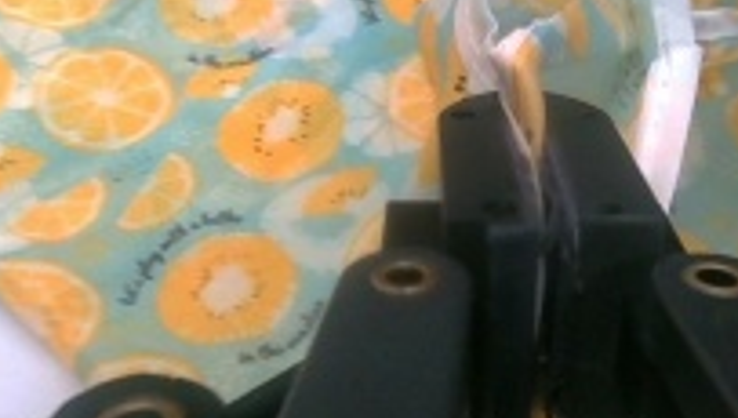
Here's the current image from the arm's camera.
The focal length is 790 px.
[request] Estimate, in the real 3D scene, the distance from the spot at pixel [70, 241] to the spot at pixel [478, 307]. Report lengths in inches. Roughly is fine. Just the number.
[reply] 8
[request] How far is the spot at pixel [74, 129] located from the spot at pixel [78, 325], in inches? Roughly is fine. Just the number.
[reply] 3
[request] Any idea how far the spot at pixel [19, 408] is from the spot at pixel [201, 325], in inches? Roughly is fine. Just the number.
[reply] 2
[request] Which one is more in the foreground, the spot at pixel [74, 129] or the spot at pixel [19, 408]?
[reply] spot at pixel [19, 408]
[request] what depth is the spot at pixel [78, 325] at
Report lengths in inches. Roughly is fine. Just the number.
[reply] 10
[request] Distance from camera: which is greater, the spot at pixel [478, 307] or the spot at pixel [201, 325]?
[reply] spot at pixel [201, 325]
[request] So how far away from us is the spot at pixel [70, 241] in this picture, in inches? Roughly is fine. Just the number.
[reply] 10
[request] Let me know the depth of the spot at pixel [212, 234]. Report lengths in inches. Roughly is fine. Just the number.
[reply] 10
